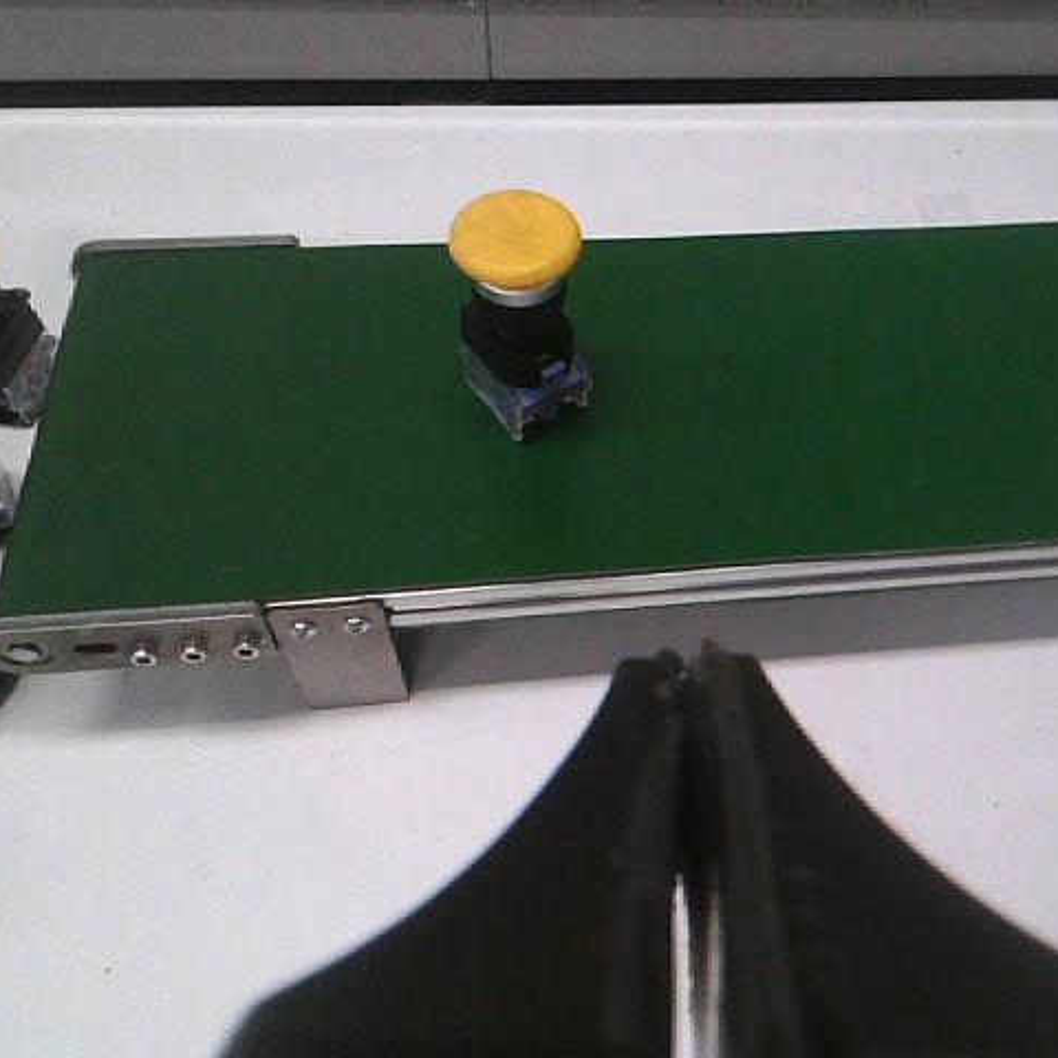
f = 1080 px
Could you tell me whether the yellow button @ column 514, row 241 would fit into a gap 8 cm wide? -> yes
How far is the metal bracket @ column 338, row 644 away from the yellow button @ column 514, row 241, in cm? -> 13.7 cm
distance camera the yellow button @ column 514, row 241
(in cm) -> 30.2 cm
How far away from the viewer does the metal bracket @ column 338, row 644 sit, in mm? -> 337 mm
